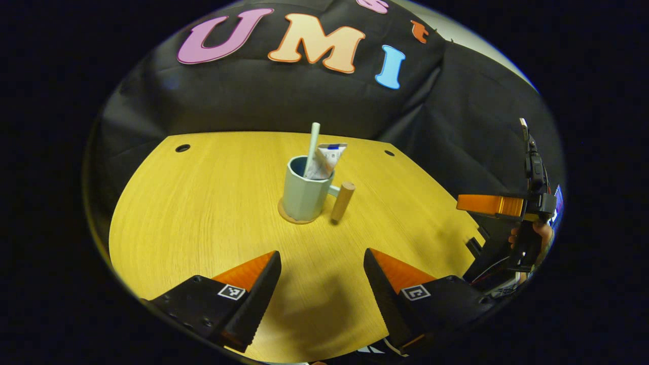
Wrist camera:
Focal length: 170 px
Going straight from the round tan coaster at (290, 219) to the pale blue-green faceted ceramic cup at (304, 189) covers 3.4 inches.
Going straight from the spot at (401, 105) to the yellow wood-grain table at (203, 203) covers 38.1 inches.
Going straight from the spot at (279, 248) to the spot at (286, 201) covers 3.7 inches.
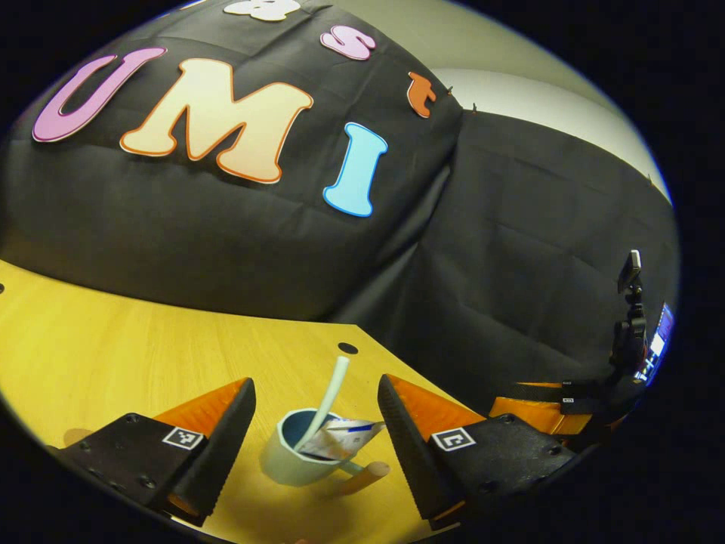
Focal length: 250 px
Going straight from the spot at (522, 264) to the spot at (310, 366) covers 28.3 inches.
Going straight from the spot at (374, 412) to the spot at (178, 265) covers 19.2 inches.
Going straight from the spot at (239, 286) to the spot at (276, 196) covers 9.6 inches.
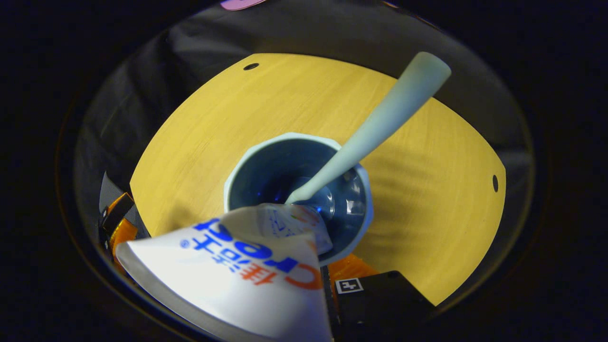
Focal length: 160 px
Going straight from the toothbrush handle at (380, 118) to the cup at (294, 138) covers 1.8 inches.
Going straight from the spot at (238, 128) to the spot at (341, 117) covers 7.8 inches.
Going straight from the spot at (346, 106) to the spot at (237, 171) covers 10.4 inches.
